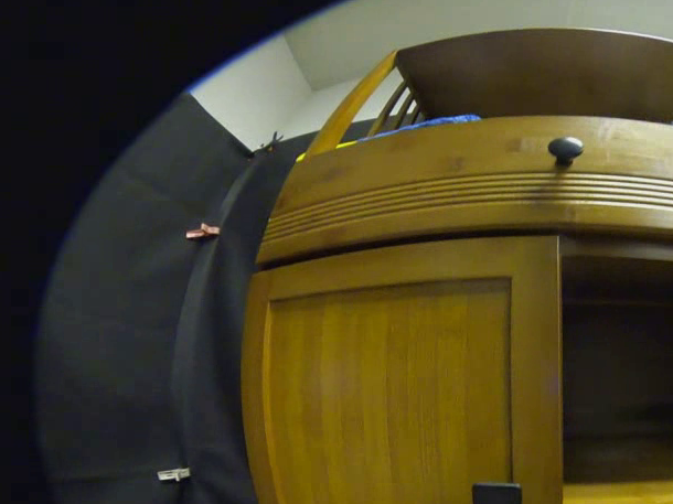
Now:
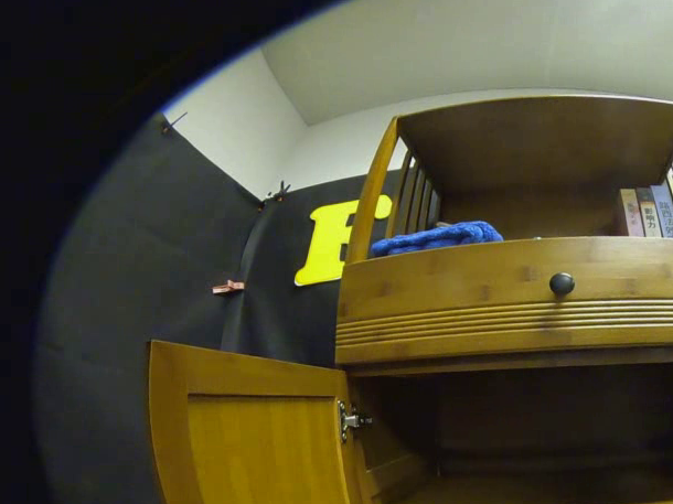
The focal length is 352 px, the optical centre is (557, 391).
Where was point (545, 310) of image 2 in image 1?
[539, 181]
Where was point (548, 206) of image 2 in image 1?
hidden
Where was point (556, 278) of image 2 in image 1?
[558, 141]
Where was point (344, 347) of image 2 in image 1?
[270, 243]
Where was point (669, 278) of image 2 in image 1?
out of view
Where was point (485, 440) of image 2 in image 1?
hidden
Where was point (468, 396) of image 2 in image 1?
hidden
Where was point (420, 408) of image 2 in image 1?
hidden
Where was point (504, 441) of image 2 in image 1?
hidden
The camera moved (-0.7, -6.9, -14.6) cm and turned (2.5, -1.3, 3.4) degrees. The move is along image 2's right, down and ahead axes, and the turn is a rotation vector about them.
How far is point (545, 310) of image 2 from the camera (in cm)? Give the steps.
In image 1: (539, 181)
Lens distortion: too large to triangulate
Estimated depth ≈ 38.2 cm
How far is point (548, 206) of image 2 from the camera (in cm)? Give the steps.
In image 1: hidden, so can't triangulate
Estimated depth ≈ 79.8 cm
